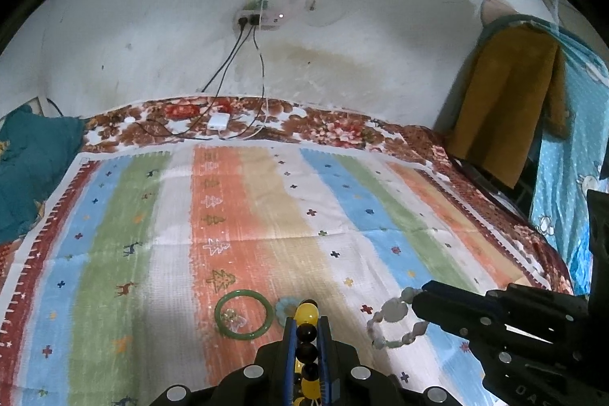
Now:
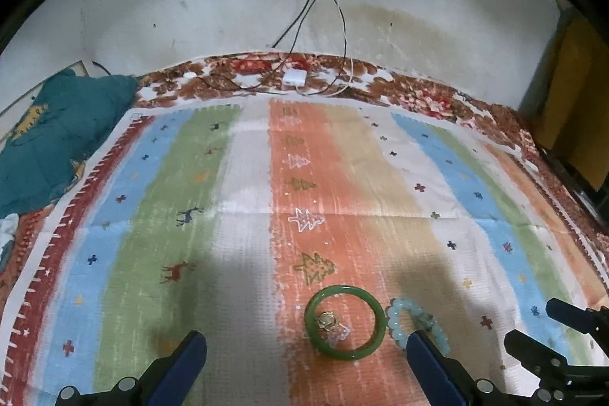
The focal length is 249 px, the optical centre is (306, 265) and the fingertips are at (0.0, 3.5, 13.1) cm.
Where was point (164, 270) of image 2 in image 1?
[117, 288]
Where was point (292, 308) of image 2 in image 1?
[205, 308]
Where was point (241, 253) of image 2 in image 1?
[169, 273]
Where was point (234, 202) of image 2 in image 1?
[164, 237]
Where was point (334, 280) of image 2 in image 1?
[235, 287]
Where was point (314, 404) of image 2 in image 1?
[223, 370]
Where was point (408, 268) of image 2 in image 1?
[294, 275]
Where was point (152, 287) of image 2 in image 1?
[108, 301]
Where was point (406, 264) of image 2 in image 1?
[293, 272]
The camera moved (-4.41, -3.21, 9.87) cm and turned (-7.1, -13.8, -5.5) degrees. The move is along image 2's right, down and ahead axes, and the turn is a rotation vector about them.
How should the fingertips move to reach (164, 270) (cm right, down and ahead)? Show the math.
Match in image 1: (117, 288)
Lens distortion: too large to triangulate
Depth by eye ≈ 23.0 cm
Right of the camera ≈ -14.8 cm
Down from the camera ≈ 0.5 cm
Offset = (right, down, depth) − fingertips = (-14.8, 0.5, 23.0) − (0.0, 3.5, 13.1) = (-14.8, -3.0, 9.9) cm
Between the fingers? no
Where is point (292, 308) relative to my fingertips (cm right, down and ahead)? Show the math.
Match in image 1: (205, 308)
Lens distortion: too large to triangulate
Depth by eye ≈ 22.6 cm
Right of the camera = (x − centre x) × depth ÷ focal length = (292 − 306) × 22.6 ÷ 249 = -1.3 cm
Down from the camera = (y − centre y) × depth ÷ focal length = (308 − 265) × 22.6 ÷ 249 = 3.9 cm
Offset = (right, down, depth) − fingertips = (-1.3, 3.9, 22.6) − (0.0, 3.5, 13.1) = (-1.3, 0.4, 9.5) cm
Between the fingers? no
